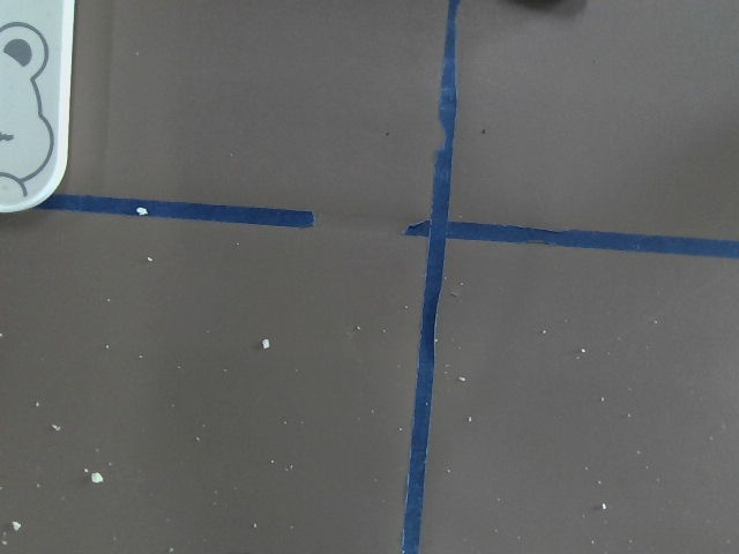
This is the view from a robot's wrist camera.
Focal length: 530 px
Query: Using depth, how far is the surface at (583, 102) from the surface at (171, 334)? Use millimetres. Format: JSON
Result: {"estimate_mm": 293}
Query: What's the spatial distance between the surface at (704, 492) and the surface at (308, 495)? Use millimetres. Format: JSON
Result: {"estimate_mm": 243}
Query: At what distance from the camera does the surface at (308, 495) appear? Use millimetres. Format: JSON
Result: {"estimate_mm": 329}
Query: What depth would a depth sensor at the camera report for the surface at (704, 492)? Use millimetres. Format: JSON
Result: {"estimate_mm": 324}
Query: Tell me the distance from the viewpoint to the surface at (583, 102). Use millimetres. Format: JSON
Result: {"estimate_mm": 328}
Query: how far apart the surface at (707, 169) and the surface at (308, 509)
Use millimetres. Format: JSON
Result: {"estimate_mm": 324}
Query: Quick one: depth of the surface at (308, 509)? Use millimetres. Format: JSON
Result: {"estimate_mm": 330}
